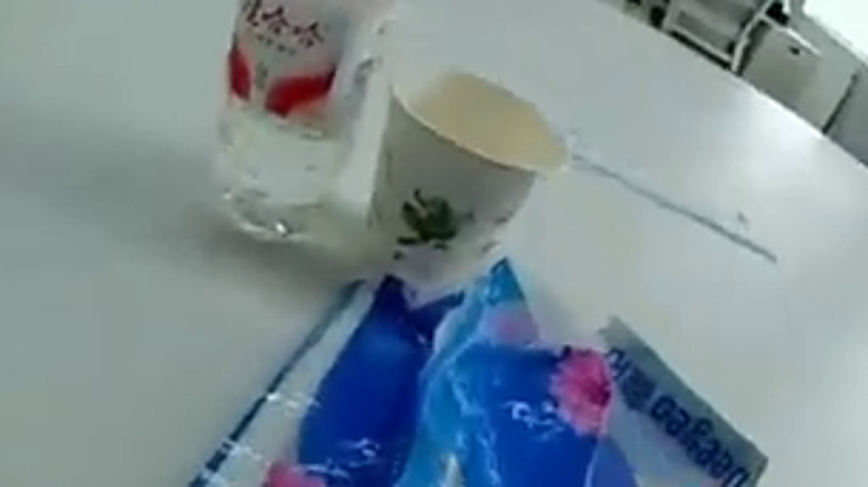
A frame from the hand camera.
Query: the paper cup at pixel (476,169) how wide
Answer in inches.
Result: 2 inches
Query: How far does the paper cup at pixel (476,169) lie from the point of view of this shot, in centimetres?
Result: 21 centimetres
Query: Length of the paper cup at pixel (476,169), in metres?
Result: 0.09 metres
